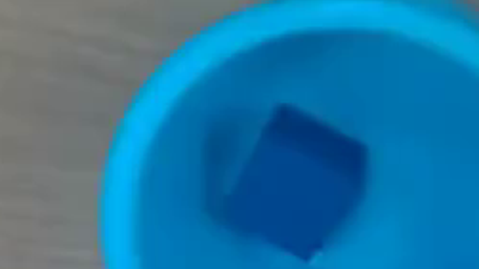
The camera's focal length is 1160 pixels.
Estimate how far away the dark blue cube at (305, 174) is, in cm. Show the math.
Actual span: about 3.2 cm
Opposite edges: (270, 241), (330, 128)
Apparent span = sqrt((330 - 270)^2 + (241 - 128)^2) = 128 px
Depth = focal length * actual span / apparent span = 1160 * 3.2 / 128 = 29.0 cm
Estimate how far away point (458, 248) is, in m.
0.301
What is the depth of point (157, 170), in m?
0.247
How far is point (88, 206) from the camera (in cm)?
31.6
